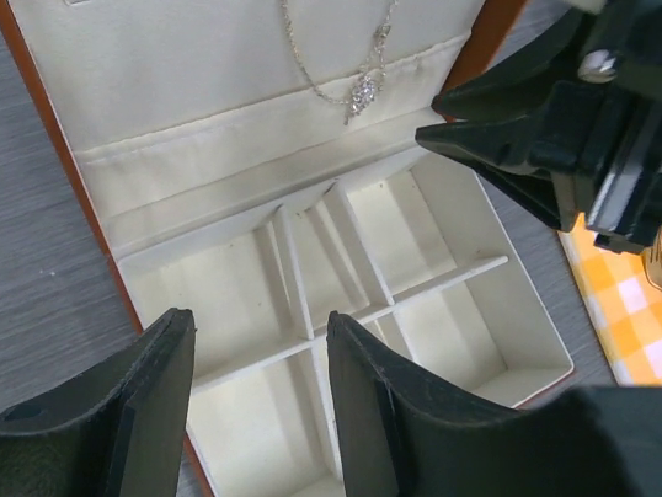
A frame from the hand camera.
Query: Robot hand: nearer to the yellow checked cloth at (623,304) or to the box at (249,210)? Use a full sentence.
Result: The fingertips lie closer to one of the yellow checked cloth at (623,304) and the box at (249,210): the box.
